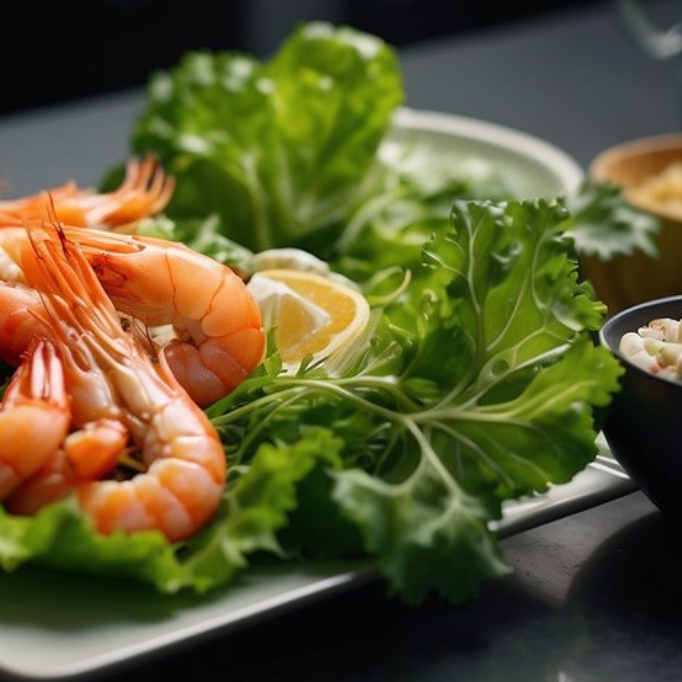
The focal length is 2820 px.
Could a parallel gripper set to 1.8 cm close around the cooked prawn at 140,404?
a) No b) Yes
a

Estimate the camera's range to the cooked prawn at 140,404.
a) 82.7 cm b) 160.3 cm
a

